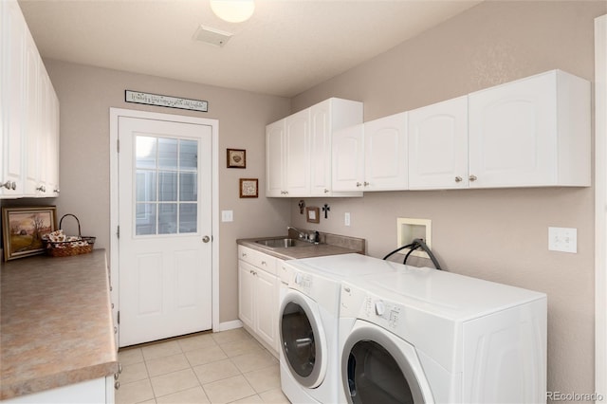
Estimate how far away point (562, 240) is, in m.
1.657
